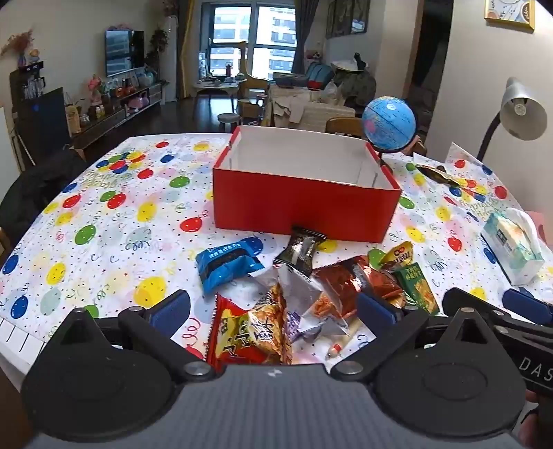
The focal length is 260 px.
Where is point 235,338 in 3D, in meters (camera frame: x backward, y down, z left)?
(-0.215, 0.097, 0.034)

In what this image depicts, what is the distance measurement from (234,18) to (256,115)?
8.662ft

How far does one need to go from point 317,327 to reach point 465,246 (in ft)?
1.271

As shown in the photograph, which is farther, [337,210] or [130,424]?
[337,210]

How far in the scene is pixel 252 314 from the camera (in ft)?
0.740

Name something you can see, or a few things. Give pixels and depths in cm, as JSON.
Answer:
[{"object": "black packet", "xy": [302, 249], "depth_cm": 36.0}, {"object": "crumpled silver wrapper", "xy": [304, 294], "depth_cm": 26.6}, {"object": "red box", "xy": [304, 207], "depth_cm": 37.6}, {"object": "blue packet", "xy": [226, 264], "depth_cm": 31.2}, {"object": "bench", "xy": [114, 221], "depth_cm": 40.6}]

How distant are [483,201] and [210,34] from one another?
5301mm

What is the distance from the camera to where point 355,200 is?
14.18 inches

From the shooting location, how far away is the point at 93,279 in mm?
305

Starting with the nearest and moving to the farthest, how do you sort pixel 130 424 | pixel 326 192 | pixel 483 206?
pixel 130 424 < pixel 326 192 < pixel 483 206

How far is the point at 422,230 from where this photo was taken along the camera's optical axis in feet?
1.513

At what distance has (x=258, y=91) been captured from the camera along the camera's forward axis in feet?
14.113

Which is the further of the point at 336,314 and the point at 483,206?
the point at 483,206

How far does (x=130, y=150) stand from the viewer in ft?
2.144

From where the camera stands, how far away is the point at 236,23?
3.740 metres

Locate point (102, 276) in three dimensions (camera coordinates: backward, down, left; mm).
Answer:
(-312, 67, 248)

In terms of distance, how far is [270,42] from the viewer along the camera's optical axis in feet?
13.088

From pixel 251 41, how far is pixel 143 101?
2.374 m
